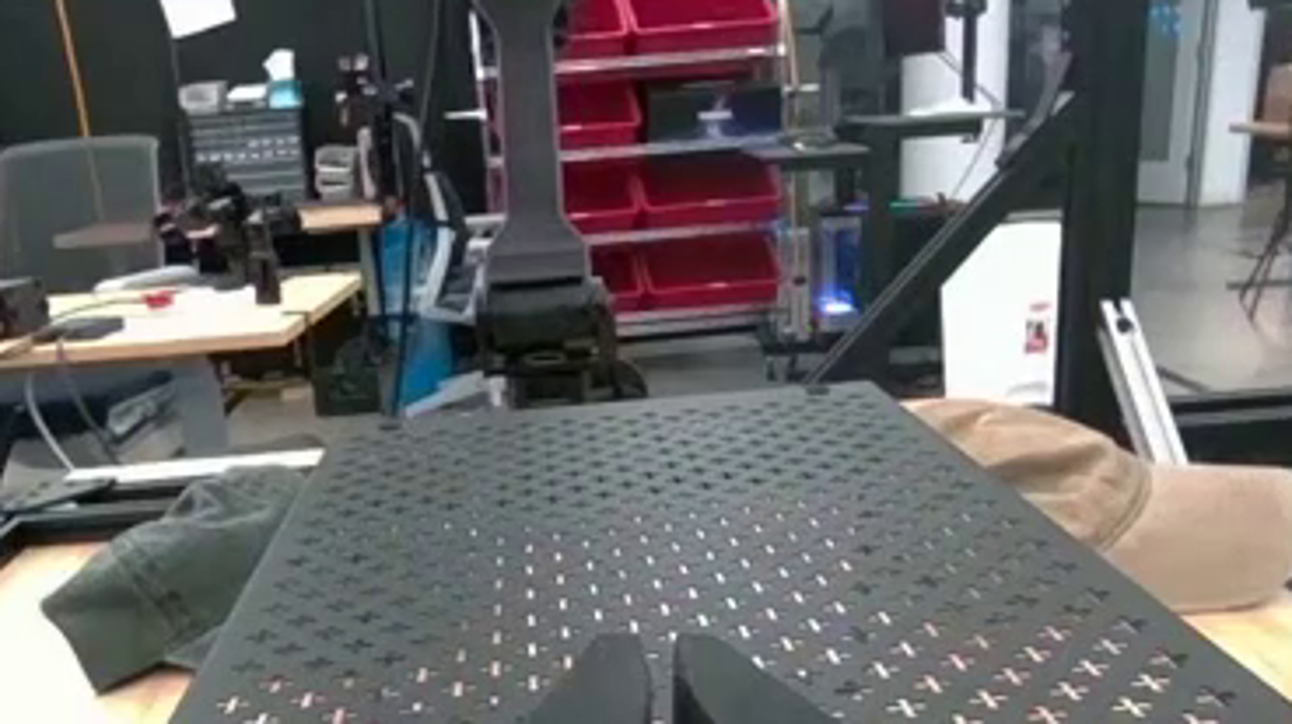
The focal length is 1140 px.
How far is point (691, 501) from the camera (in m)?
0.337
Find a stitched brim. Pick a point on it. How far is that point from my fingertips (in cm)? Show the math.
Where the fingertips would meet: pixel (668, 696), depth ≈ 11.0 cm
Stitched brim: pixel (1209, 543), depth ≈ 55.2 cm
Ahead = object depth − fingertip depth = 55.2 − 11.0 = 44.2 cm
Right of the fingertips ≈ 30.7 cm
Down from the fingertips ≈ 0.3 cm
Total distance = √(ahead² + right² + down²) = √(44.2² + 30.7² + 0.3²) = 53.8 cm
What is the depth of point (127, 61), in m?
4.840
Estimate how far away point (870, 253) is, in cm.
355.5
